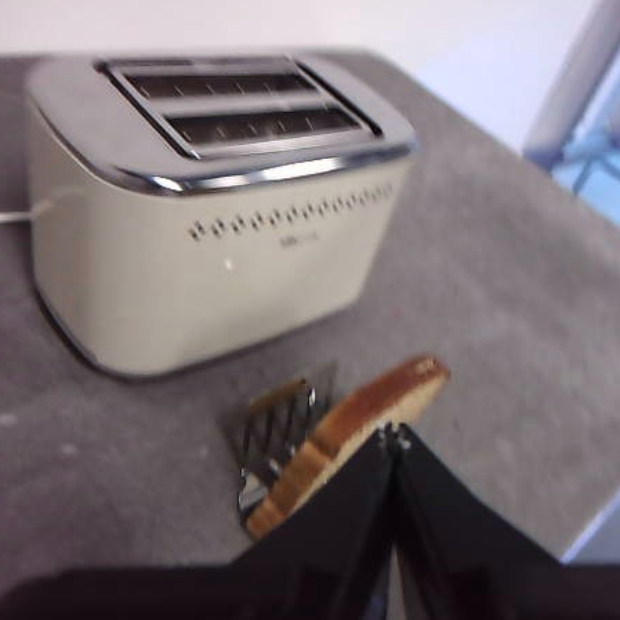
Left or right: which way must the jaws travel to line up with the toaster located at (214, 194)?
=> For the toaster located at (214, 194), it's left.
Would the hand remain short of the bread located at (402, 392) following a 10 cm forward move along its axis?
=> Yes
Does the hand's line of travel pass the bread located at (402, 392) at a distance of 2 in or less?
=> No
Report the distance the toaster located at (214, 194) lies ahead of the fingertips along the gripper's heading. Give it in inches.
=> 9.5 in or so.
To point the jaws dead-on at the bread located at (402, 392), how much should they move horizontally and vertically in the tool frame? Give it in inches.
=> Move 0.2 in to the right and 3.1 in down.
